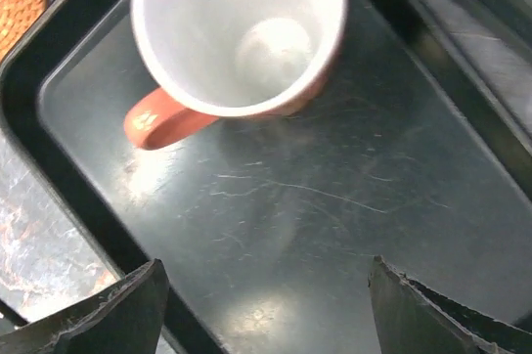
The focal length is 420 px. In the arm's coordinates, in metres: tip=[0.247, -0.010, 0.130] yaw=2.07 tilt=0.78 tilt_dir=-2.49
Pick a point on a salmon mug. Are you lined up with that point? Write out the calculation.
Salmon mug: at (241, 45)
Spot straight below the gripper: (298, 226)
Error right in the image ~ -0.036 m
Error up in the image ~ 0.113 m
Image right, in the arm's axes = (cos(yaw), sin(yaw)) = (cos(2.07), sin(2.07)) = (-0.479, 0.878)
Image up, in the arm's axes = (-sin(yaw), cos(yaw)) = (-0.878, -0.479)
Move = error right * image right + error up * image up = -0.036 * (-0.479, 0.878) + 0.113 * (-0.878, -0.479) = (-0.082, -0.086) m
New position = tip + move = (0.247, -0.010) + (-0.082, -0.086) = (0.165, -0.096) m
Distance to move = sqrt((-0.082)**2 + (-0.086)**2) = 0.119 m
Lined up (within 0.02 m)? 0.119 >= 0.02, so no
